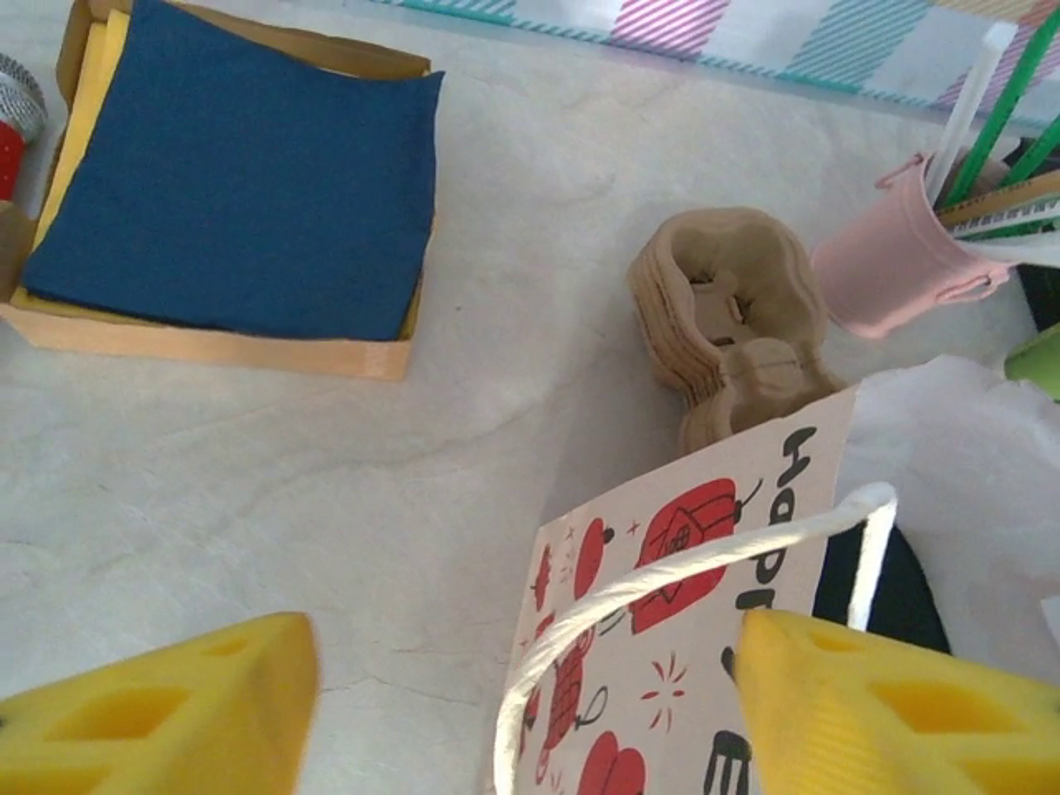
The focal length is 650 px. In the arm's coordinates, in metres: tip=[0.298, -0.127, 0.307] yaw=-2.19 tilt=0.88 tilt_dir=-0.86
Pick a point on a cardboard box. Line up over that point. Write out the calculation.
Cardboard box: pixel (340, 356)
Where the gripper would land: (377, 661)
Error right in the picture ~ -0.035 m
Error up in the picture ~ 0.161 m
Picture right, in the arm's axes = (cos(yaw), sin(yaw)) = (cos(-2.19), sin(-2.19)) = (-0.580, -0.814)
Picture up, in the arm's axes = (-sin(yaw), cos(yaw)) = (0.814, -0.580)
Move = error right * picture right + error up * picture up = -0.035 * (-0.580, -0.814) + 0.161 * (0.814, -0.580) = (0.151, -0.065) m
Target = tip + move = (0.298, -0.127) + (0.151, -0.065) = (0.449, -0.192) m
Distance to move = sqrt(0.151**2 + (-0.065)**2) = 0.164 m
Lined up before moving (within 0.02 m)? 0.164 >= 0.02, so no
